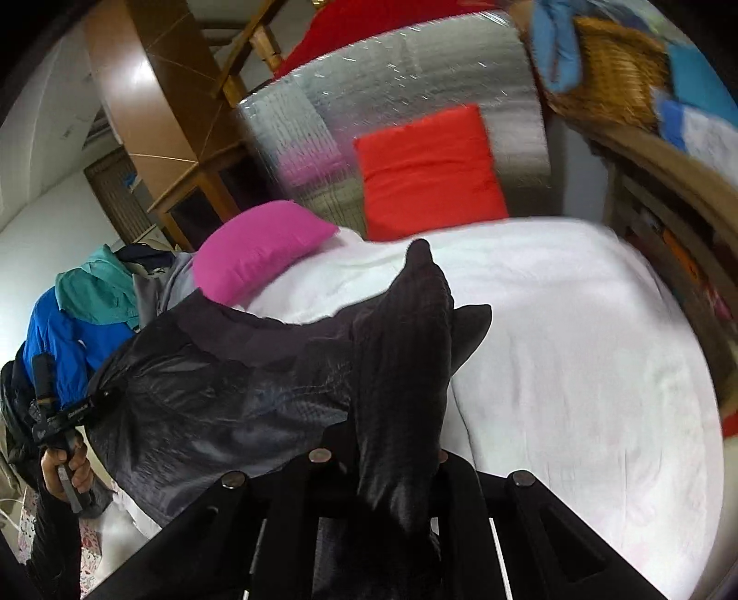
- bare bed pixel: (577, 351)
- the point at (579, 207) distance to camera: 654 mm.
